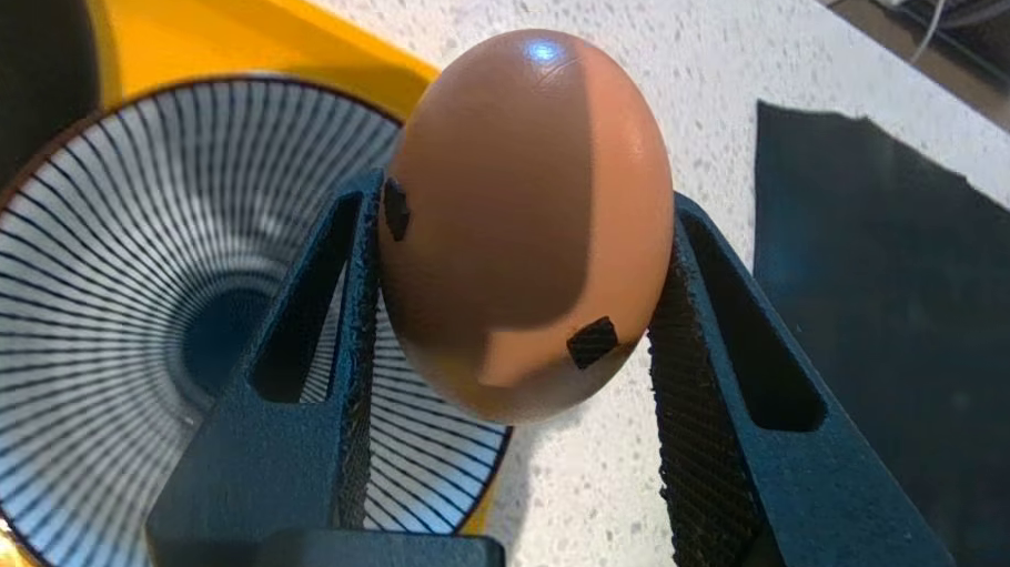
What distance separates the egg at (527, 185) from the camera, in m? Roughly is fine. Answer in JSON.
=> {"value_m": 0.09}
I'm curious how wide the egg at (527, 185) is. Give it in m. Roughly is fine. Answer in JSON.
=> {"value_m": 0.04}
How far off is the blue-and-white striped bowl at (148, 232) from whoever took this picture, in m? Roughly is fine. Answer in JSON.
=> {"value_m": 0.17}
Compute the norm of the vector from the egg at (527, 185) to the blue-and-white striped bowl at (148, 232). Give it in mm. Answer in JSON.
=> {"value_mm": 117}
